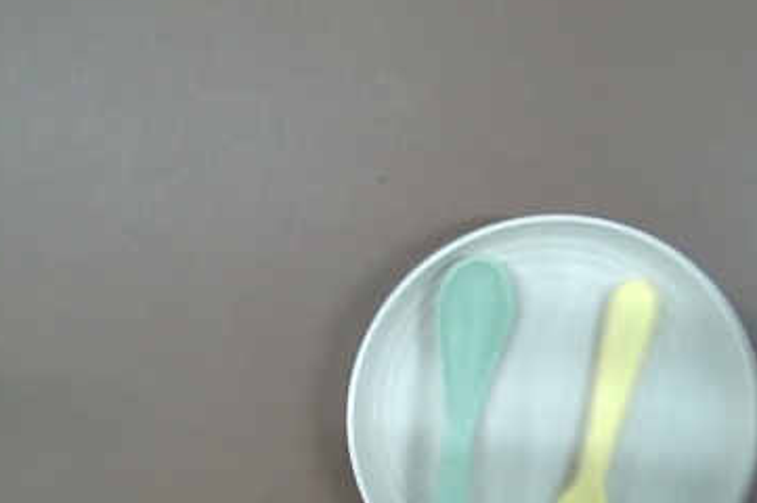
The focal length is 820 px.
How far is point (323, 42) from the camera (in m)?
0.398
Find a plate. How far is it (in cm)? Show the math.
Position in the image: (688, 449)
Edge pixels: (360, 492), (747, 340)
Apparent size = √((747 - 360)² + (492 - 340)²) = 416 px
Physical size ≈ 20.6 cm
Depth = focal length × physical size / apparent size = 820 × 20.6 / 416 = 40.6 cm
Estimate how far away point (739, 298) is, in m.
0.412
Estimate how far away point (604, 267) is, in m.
0.406
